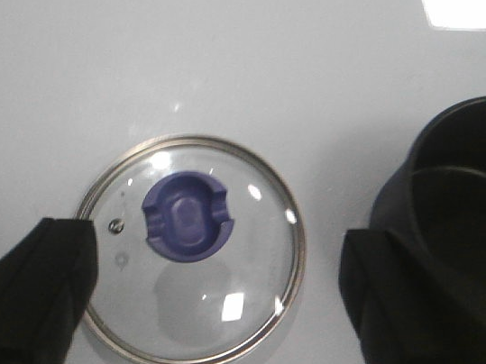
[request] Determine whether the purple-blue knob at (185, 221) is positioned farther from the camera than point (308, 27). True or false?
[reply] false
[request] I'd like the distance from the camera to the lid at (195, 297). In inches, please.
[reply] around 12.4 inches
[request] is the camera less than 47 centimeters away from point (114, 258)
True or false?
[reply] true
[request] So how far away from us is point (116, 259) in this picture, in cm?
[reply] around 31.9 centimeters
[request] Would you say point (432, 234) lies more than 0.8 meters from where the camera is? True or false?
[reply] false
